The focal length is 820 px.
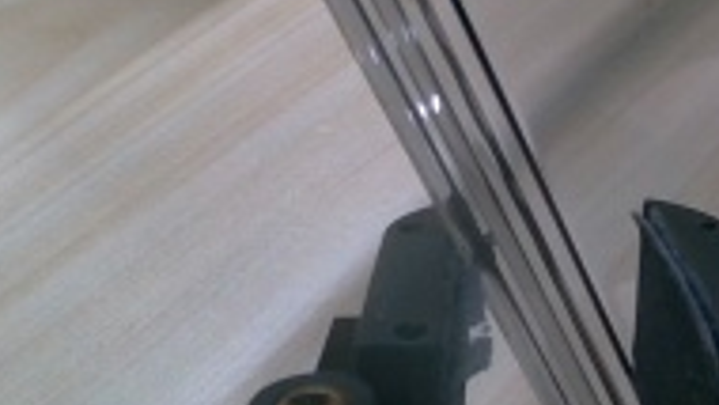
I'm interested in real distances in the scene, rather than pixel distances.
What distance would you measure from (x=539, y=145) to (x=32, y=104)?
0.119 meters

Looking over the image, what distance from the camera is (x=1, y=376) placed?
0.166 m

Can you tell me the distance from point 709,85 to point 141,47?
147mm

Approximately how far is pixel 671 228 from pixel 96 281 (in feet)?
0.402

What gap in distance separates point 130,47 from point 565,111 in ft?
0.357

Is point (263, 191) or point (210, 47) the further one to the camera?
point (210, 47)

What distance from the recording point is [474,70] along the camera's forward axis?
0.279 ft

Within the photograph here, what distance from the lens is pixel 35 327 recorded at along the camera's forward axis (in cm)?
17.1

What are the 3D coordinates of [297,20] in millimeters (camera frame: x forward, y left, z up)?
(218, 15, 47)

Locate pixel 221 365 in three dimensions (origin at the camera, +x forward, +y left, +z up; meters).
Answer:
(0.168, 0.027, -0.032)

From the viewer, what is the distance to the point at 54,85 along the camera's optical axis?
0.668 feet

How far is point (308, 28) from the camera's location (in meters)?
0.217

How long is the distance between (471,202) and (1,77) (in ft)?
0.500

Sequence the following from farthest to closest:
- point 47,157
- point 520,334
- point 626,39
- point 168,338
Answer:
point 626,39 > point 47,157 > point 168,338 > point 520,334

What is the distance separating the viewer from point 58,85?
0.204 m

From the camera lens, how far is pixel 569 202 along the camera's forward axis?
19.1 cm

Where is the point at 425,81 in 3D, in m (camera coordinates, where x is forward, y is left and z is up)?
(0.085, -0.007, 0.012)

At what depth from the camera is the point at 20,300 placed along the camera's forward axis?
174 mm

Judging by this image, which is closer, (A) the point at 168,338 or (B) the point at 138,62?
(A) the point at 168,338

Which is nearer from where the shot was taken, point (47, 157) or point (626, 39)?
point (47, 157)

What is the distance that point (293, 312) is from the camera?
17.4 centimetres

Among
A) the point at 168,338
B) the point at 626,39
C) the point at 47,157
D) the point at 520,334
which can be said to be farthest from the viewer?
the point at 626,39
